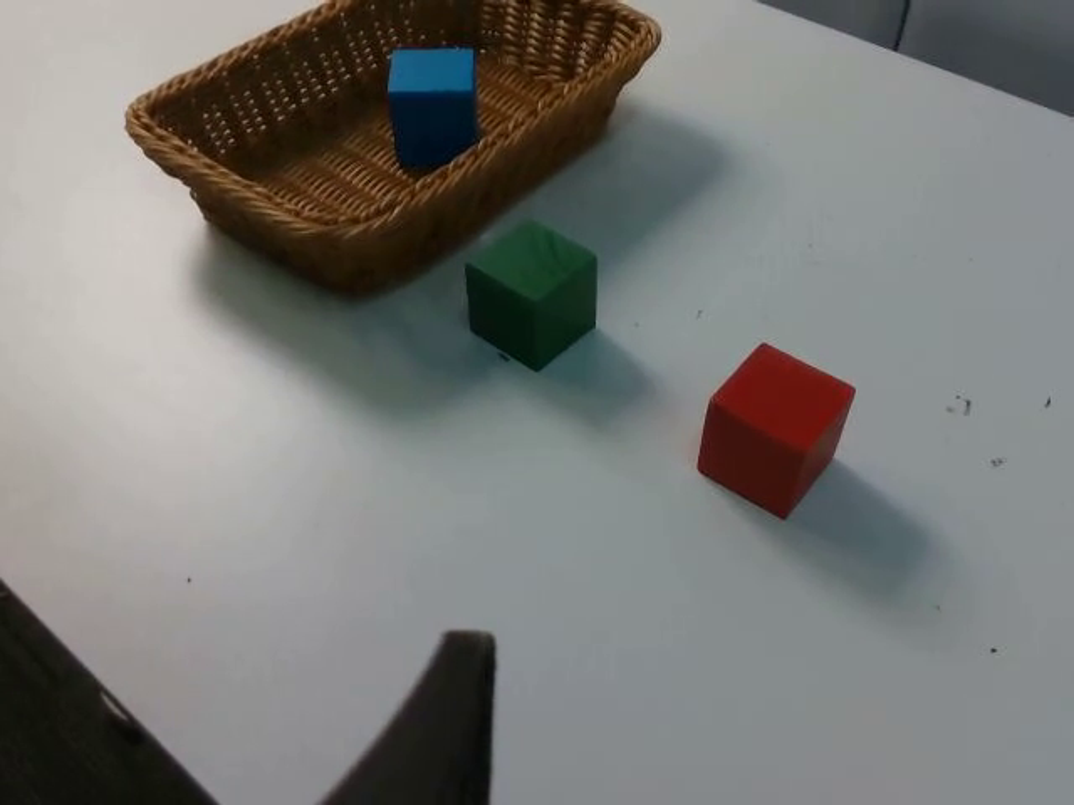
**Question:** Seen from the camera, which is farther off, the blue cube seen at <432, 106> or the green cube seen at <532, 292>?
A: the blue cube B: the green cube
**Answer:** A: the blue cube

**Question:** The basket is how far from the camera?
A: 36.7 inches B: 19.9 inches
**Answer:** B: 19.9 inches

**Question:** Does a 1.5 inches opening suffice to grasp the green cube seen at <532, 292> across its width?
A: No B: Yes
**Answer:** A: No

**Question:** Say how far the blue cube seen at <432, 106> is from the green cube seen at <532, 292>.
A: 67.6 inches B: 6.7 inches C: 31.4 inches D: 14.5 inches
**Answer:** B: 6.7 inches

